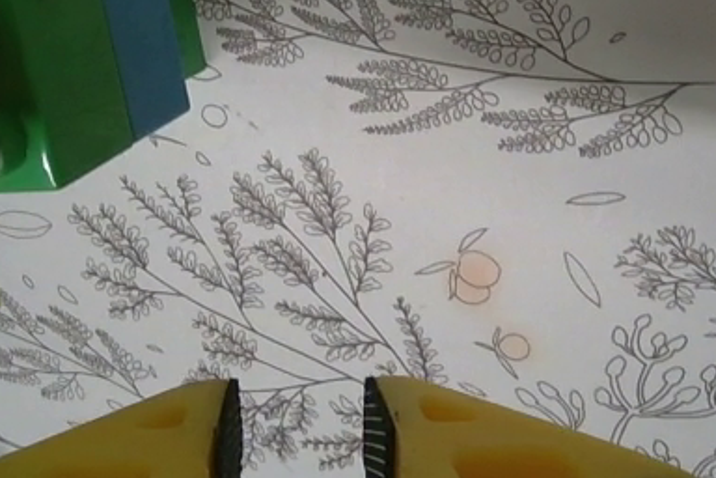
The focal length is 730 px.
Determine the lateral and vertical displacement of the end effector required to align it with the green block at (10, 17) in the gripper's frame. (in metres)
0.037 m to the left, then 0.046 m up
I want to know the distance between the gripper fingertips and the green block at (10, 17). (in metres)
around 0.063 m
